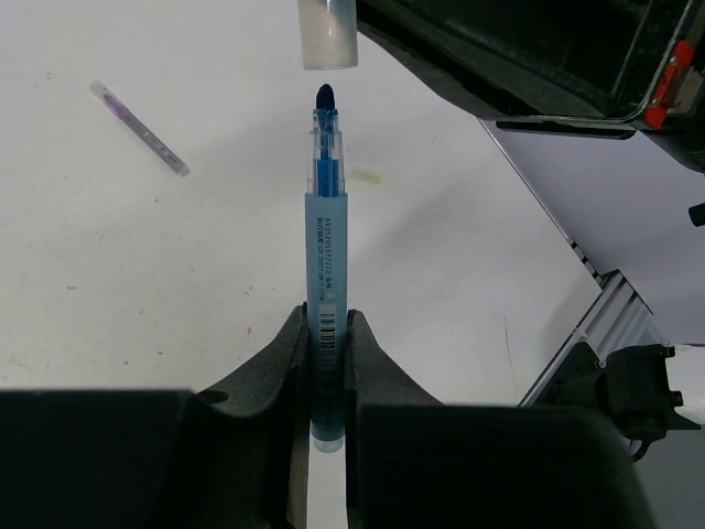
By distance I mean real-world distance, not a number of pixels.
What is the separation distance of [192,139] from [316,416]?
0.40 metres

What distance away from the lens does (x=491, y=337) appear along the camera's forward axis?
531 mm

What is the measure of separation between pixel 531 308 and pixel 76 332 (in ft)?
1.72

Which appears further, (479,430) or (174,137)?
(174,137)

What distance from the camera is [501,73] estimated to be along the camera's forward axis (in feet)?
0.34

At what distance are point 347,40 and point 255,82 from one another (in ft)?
1.53

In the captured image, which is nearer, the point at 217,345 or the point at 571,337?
the point at 217,345

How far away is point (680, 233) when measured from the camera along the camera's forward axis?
0.61 meters

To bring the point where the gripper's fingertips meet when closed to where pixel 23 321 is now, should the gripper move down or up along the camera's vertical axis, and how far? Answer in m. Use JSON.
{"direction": "down", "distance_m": 0.023}

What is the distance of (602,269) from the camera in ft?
2.36

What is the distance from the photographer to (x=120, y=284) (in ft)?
1.20

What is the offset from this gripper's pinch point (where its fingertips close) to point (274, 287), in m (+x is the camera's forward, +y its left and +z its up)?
(0.277, 0.069, -0.002)

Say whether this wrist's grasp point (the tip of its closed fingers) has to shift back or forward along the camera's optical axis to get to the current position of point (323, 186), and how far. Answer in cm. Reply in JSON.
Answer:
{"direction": "back", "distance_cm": 4.3}

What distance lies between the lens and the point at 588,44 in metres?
0.11

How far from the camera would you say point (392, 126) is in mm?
589

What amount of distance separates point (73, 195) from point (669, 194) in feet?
2.39

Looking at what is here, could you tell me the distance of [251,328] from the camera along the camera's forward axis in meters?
0.40

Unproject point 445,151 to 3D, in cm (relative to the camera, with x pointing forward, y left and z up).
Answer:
(62.0, -13.6, 16.7)

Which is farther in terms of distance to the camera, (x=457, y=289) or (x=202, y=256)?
(x=457, y=289)

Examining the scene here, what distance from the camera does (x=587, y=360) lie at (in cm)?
58.0

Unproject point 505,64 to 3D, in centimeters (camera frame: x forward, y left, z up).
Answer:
(10.0, -3.6, 4.7)

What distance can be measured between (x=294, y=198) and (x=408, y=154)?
0.19 meters

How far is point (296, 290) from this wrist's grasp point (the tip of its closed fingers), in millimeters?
291

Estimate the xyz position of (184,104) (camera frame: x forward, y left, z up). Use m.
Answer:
(0.455, 0.177, 0.174)

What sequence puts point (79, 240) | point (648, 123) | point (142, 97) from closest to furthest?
point (648, 123), point (79, 240), point (142, 97)

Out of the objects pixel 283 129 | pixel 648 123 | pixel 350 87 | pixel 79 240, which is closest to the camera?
pixel 648 123

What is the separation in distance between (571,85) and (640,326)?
0.72m
